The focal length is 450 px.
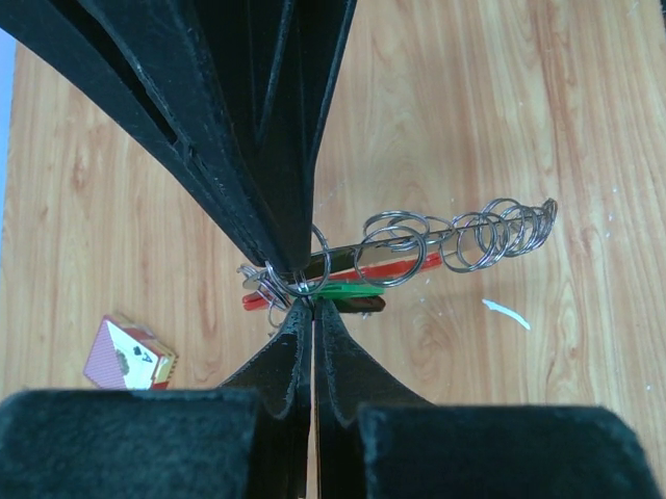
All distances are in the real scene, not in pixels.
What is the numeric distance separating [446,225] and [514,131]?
79mm

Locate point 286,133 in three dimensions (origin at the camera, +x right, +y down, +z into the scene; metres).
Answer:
(-0.011, -0.028, 0.110)

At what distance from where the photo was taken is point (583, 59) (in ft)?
0.991

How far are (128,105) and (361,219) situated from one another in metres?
0.272

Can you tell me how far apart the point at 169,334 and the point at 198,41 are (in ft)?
1.277

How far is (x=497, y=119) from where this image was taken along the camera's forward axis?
0.320 m

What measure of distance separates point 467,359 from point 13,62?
0.702 meters

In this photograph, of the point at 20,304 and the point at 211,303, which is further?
the point at 20,304

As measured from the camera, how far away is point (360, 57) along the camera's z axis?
37.4cm

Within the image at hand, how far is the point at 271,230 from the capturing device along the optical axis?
0.359ft

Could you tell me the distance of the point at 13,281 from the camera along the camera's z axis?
1.774 feet

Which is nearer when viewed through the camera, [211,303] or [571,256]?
[571,256]

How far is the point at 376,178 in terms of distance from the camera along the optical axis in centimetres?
35.4

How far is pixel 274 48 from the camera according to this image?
0.323ft

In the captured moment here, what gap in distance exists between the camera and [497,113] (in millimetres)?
321

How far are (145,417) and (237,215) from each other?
0.255ft

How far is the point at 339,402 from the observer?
2.72 inches

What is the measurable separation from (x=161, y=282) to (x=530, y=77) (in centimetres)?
36.0

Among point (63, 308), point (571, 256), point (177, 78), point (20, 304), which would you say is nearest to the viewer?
point (177, 78)

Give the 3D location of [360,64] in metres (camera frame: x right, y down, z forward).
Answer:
(0.022, -0.153, 0.373)

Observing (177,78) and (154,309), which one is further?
(154,309)

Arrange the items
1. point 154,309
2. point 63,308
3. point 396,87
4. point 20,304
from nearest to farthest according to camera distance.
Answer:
point 396,87
point 154,309
point 63,308
point 20,304

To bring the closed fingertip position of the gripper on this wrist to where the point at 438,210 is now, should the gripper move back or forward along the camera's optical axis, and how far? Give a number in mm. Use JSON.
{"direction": "forward", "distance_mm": 179}

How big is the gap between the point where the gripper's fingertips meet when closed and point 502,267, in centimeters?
19.7

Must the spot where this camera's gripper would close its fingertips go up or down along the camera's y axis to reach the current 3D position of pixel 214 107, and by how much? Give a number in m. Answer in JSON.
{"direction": "up", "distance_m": 0.045}

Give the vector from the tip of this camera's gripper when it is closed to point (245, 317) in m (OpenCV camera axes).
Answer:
(-0.070, 0.040, 0.238)

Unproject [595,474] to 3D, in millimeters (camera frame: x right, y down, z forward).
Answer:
(18, 16, 31)
